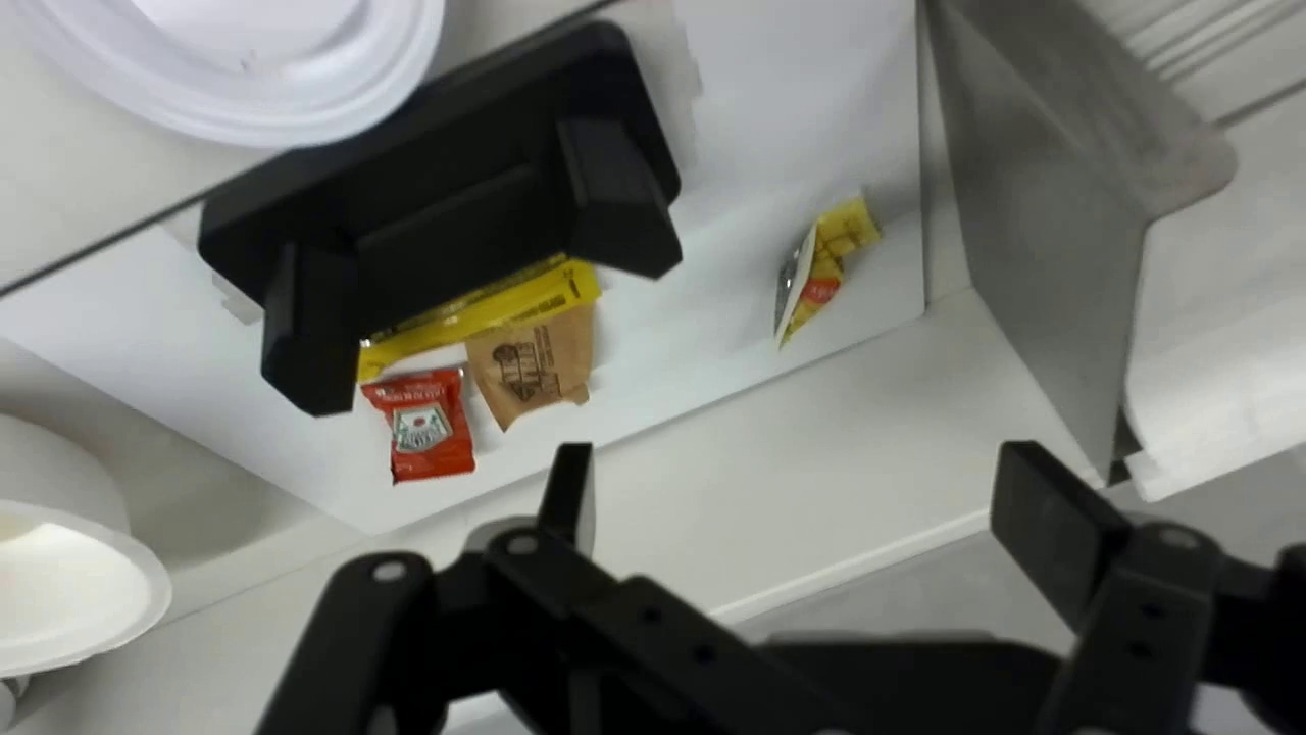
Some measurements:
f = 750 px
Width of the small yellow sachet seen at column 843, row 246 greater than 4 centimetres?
No
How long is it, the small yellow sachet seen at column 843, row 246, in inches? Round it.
~2 inches
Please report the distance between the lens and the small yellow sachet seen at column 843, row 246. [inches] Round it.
~11 inches
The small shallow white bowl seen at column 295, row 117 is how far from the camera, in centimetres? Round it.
~20 centimetres
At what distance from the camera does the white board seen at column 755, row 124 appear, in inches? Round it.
~10 inches
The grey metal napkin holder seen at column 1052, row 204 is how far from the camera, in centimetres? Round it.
~21 centimetres
